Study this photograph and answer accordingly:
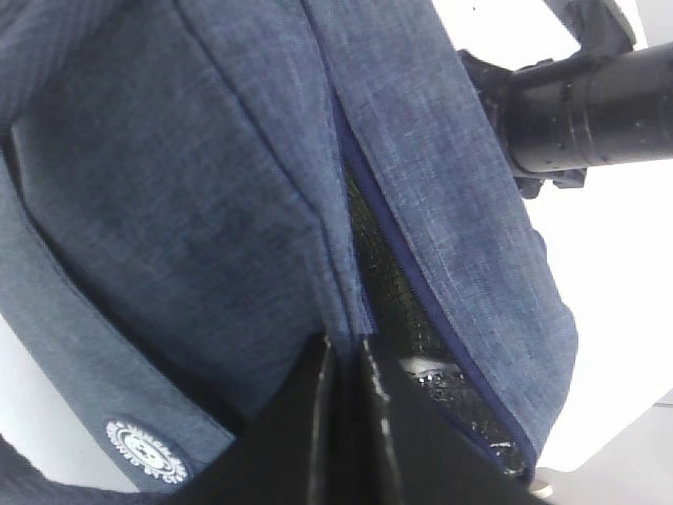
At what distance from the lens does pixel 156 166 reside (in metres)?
0.111

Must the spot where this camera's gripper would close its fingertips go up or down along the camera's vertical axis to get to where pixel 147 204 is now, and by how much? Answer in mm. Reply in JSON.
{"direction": "up", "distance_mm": 39}

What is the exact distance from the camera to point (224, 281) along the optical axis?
11.9cm

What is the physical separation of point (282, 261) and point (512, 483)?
0.060 meters

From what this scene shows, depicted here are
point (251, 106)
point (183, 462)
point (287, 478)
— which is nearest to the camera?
point (287, 478)

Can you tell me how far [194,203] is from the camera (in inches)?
4.37

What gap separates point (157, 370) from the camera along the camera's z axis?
0.145 m

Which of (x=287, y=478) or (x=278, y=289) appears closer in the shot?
(x=287, y=478)

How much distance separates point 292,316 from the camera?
11.4 cm

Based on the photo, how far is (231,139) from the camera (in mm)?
101

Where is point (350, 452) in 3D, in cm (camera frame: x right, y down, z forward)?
(0.3, 4.1, 9.8)

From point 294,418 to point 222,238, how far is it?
4.5cm

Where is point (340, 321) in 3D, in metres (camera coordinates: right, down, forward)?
(0.001, 0.018, 0.106)

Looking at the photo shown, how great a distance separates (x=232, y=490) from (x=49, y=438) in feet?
0.613

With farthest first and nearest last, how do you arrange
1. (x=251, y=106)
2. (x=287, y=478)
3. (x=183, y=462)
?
1. (x=183, y=462)
2. (x=251, y=106)
3. (x=287, y=478)

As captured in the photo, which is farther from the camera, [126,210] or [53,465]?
[53,465]

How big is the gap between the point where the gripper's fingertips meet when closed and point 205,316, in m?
0.037

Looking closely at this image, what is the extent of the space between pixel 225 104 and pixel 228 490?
0.217 feet

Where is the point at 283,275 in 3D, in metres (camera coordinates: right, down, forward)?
(-0.011, 0.008, 0.110)

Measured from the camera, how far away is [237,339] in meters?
0.126

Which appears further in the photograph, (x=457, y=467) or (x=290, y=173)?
(x=290, y=173)

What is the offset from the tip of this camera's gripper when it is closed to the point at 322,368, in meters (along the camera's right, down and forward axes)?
(-0.005, -0.006, -0.022)

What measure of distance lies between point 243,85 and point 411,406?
65 millimetres

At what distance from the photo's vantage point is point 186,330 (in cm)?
13.3

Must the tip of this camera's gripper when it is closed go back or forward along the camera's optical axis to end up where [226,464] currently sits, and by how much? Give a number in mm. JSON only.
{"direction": "back", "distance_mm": 51}

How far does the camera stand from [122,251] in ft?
0.415

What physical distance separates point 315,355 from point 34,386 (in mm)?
164
